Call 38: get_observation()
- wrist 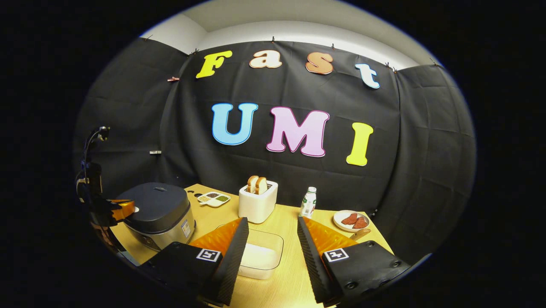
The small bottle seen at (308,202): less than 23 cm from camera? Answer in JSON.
{"value": false}
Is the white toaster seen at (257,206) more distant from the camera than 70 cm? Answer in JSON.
{"value": false}
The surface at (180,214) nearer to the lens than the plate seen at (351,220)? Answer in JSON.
{"value": true}
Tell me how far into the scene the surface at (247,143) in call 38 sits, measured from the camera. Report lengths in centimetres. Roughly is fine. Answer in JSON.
{"value_cm": 83}
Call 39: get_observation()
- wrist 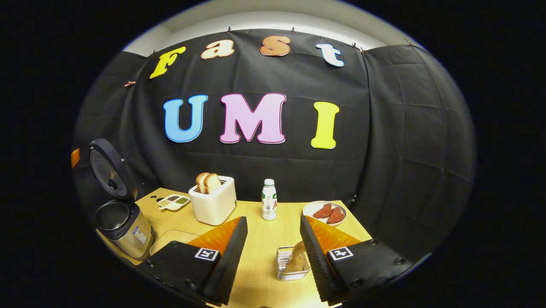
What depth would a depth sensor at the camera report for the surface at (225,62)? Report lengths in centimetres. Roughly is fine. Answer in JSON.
{"value_cm": 61}
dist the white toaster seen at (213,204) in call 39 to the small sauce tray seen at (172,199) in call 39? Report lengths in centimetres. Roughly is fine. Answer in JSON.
{"value_cm": 36}
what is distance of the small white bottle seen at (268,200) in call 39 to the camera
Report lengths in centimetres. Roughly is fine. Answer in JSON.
{"value_cm": 50}
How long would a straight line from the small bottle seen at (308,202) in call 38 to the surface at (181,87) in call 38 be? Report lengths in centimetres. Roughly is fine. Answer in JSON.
{"value_cm": 122}
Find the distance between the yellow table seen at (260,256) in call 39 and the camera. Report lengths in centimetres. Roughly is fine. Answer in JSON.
{"value_cm": 31}
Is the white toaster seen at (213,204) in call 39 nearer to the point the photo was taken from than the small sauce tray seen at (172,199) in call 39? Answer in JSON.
{"value": true}
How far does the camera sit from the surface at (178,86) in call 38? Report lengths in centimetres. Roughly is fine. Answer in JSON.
{"value_cm": 74}
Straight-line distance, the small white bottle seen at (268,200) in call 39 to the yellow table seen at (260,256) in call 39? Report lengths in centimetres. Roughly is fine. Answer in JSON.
{"value_cm": 25}
